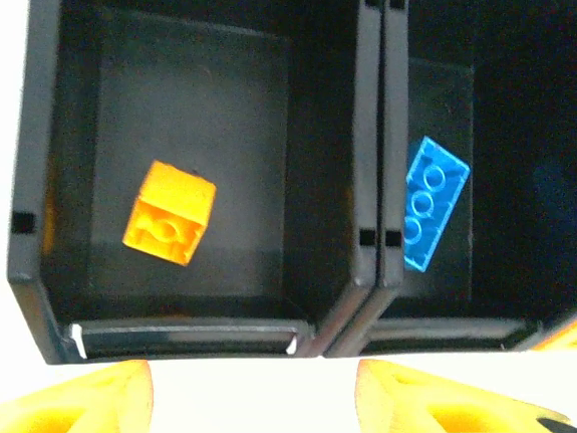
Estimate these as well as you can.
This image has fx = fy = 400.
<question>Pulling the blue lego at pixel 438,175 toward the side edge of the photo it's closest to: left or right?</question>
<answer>Right</answer>
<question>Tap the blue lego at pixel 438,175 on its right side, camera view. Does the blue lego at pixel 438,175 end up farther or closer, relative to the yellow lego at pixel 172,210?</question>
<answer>Closer</answer>
